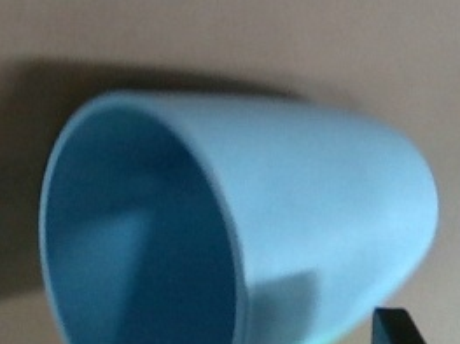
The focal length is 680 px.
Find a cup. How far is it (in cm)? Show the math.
Pixel: (177, 308)
Endpoints: (42, 262), (418, 262)
Apparent span = 418 - 42 = 376 px
Physical span ≈ 10.5 cm
Depth = focal length · physical span / apparent span = 680 · 10.5 / 376 = 19.0 cm
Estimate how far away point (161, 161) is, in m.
0.198
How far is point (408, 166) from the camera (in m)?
0.192
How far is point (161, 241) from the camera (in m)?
0.204
